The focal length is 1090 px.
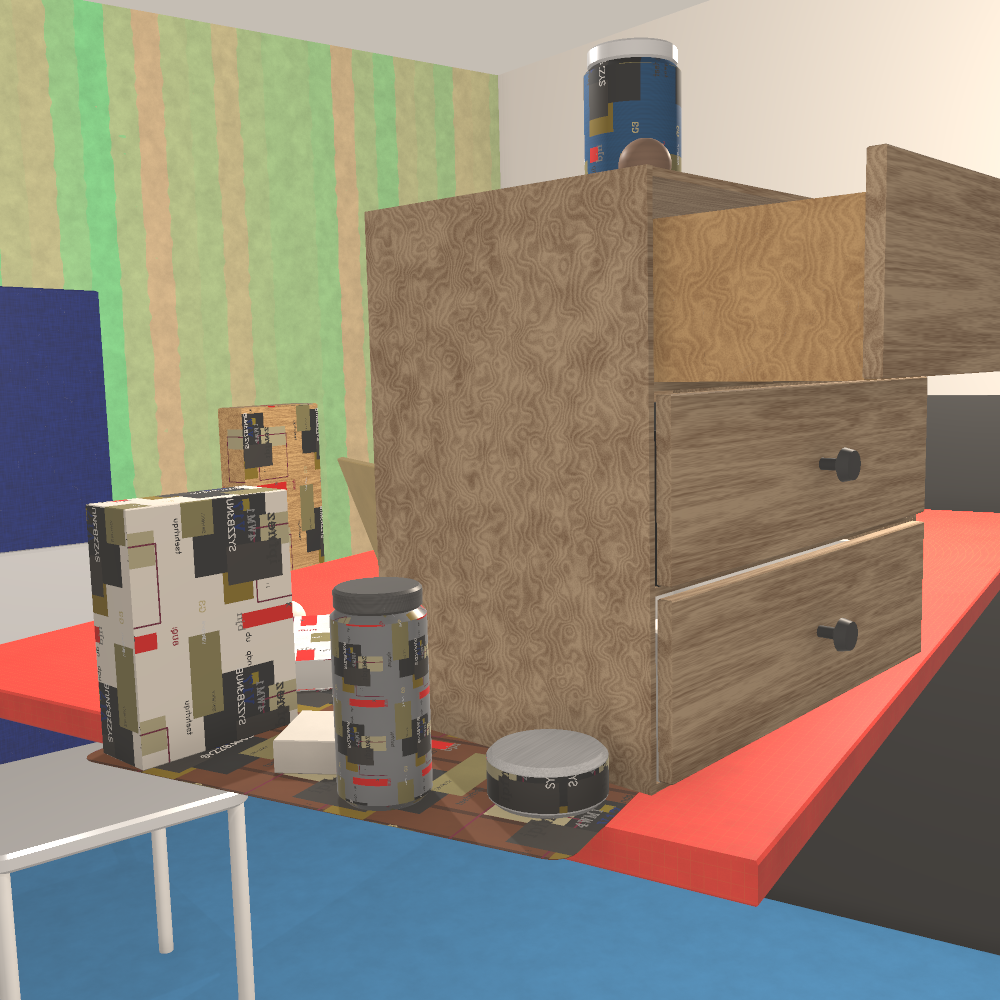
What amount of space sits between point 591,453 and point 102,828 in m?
1.296

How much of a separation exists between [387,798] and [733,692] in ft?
0.873

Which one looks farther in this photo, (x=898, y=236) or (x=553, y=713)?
(x=553, y=713)

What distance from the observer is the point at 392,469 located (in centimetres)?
90.3

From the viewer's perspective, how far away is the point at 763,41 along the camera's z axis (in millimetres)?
3936

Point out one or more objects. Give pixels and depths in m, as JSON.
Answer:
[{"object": "box", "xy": [191, 620], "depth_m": 0.850}]

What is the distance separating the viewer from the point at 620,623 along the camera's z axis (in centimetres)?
76.0

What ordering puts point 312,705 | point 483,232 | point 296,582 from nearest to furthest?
point 483,232 < point 312,705 < point 296,582

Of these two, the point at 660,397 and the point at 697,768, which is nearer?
the point at 660,397

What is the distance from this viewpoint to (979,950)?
2.143 meters

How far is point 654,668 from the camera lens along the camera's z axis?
0.750 m

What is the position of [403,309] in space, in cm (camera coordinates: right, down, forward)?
(-7.7, -15.3, 87.3)

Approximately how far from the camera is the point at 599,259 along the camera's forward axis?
29.05 inches

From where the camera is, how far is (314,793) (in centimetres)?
77.7

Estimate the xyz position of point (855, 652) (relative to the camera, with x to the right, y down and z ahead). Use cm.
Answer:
(31.4, 13.5, 96.2)

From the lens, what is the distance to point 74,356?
3065 millimetres

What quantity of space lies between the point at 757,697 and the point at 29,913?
2111 mm

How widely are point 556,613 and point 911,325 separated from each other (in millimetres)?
314
